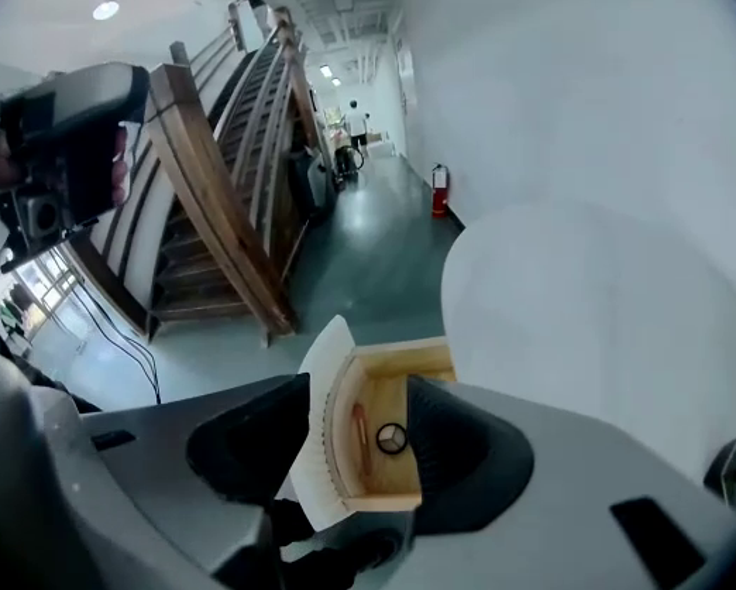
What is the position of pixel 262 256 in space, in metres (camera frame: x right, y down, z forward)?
(-0.484, -0.174, 0.900)

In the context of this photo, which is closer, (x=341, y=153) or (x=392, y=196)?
(x=392, y=196)

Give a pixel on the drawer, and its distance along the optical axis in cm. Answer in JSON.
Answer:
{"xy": [395, 377], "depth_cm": 39.3}

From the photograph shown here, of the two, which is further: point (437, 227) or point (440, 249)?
point (437, 227)

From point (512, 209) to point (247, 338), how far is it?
139.4 cm

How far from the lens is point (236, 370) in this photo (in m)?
1.058

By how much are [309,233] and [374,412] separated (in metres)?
1.881

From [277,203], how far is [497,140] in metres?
1.439

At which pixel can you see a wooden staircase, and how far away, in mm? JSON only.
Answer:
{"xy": [220, 188], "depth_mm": 615}

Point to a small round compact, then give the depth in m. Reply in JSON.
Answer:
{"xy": [391, 439], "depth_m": 0.311}

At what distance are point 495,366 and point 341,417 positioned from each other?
23.5 centimetres

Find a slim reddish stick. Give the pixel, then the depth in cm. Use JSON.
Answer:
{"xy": [360, 428], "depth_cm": 33.6}

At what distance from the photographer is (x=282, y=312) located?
1057mm

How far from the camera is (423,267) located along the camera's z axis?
1.417 metres

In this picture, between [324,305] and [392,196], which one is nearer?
[324,305]

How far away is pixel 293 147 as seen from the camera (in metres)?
1.739

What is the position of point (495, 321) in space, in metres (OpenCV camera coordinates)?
(0.118, 0.026, 0.182)

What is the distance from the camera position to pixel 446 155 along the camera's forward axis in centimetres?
151.2

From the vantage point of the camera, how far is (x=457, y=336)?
0.181m

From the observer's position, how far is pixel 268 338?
45.66 inches

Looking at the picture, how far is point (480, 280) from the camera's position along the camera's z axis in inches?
8.62
